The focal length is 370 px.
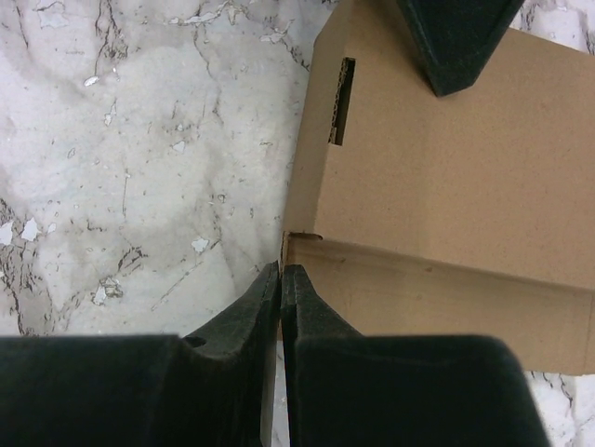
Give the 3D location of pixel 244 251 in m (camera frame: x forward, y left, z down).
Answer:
(0.166, 0.025, 0.012)

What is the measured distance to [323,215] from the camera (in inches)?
4.78

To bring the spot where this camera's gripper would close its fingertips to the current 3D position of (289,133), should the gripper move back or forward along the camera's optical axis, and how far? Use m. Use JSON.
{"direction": "forward", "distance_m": 0.022}

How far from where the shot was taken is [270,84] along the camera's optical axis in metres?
0.169

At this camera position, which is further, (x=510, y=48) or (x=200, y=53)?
(x=200, y=53)

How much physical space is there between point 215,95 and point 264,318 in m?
0.114

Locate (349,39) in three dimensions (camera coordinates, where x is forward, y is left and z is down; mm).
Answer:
(125, -17, -64)

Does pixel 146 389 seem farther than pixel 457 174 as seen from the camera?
No

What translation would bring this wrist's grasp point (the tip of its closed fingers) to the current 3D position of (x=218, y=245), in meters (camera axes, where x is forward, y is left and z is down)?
(0.014, 0.029, -0.009)

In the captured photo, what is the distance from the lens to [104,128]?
155mm

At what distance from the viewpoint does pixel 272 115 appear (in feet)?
0.556

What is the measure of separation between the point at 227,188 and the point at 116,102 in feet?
0.194

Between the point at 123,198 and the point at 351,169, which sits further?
the point at 123,198

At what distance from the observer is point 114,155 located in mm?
155

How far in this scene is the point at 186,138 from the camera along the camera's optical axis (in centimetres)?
16.1

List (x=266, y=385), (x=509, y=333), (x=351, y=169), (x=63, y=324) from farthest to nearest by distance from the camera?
(x=509, y=333)
(x=63, y=324)
(x=351, y=169)
(x=266, y=385)

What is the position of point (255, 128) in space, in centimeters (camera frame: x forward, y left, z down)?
(16.8, 2.0, -4.4)

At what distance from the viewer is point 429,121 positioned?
128mm

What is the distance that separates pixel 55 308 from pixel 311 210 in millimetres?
115

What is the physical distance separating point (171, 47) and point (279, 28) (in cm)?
5.0

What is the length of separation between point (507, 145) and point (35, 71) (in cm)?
19.0

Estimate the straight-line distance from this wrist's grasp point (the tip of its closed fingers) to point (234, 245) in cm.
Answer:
2.9

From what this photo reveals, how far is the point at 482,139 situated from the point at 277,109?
0.089m

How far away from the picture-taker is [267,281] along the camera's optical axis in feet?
0.389

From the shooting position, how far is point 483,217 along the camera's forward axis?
0.132 meters

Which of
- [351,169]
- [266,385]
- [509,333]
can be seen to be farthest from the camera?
[509,333]

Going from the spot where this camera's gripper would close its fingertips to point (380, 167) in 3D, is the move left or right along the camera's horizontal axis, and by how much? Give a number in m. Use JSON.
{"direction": "right", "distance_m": 0.034}
